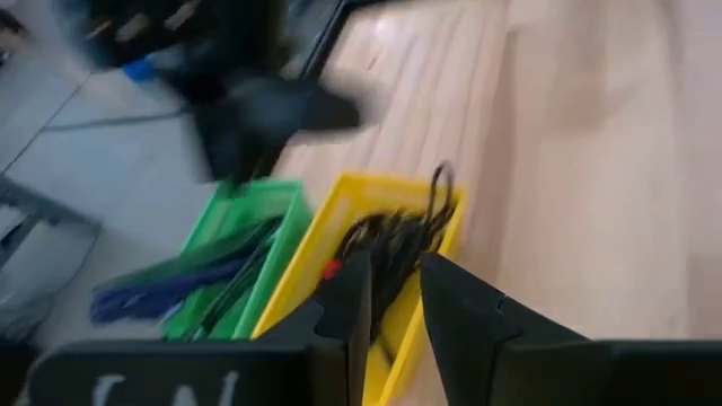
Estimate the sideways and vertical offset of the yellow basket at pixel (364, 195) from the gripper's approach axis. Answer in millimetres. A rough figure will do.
The alignment correction needed for the yellow basket at pixel (364, 195) in the gripper's frame is 10 mm left and 42 mm down.
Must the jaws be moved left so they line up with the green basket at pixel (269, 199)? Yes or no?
yes
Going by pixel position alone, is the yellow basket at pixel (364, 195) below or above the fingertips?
The yellow basket at pixel (364, 195) appears above the fingertips in the 2D image.
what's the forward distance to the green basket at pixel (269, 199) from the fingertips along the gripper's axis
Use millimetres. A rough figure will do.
Ignoring sideways offset, the green basket at pixel (269, 199) is ahead of the fingertips along the gripper's pointing direction by 259 mm.
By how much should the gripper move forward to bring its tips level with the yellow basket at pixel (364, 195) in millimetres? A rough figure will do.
In the pointing direction, the distance still to close between the jaws and the yellow basket at pixel (364, 195) is 199 mm.
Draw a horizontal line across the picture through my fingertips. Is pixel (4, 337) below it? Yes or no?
Yes.
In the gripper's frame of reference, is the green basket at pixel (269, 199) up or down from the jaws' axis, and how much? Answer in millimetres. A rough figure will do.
The gripper's vertical error to the green basket at pixel (269, 199), expressed in its own frame, is 65 mm down.
